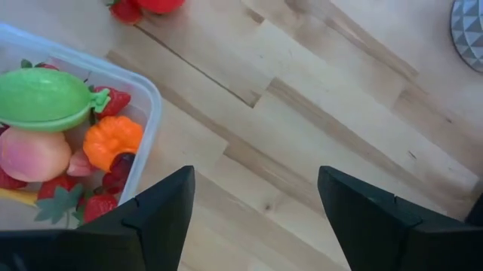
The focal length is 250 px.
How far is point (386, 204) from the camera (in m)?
0.071
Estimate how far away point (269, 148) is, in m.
0.265
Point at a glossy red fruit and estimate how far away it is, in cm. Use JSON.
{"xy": [64, 181], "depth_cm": 22.1}
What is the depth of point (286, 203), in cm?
26.8
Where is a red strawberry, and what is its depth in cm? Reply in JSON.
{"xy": [101, 203], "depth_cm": 22.0}
